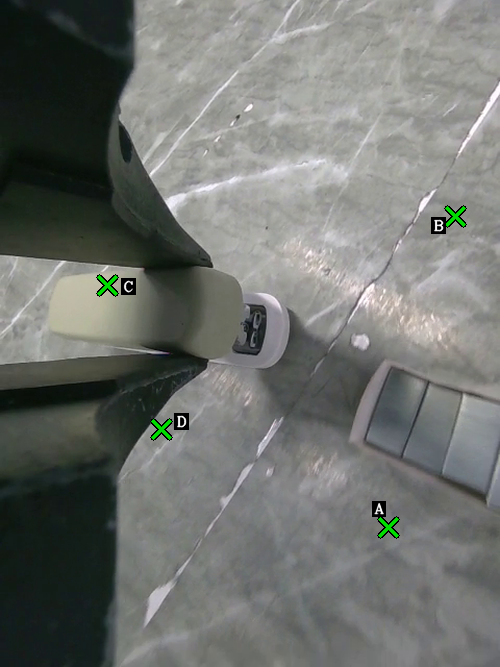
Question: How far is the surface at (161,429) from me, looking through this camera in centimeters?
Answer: About 18.8 cm.

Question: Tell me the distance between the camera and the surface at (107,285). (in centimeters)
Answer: About 15.3 cm.

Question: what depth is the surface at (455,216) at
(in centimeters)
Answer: About 14.3 cm.

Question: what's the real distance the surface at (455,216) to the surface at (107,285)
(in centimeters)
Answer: About 12.9 cm.

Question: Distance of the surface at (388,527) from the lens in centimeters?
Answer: About 13.6 cm.

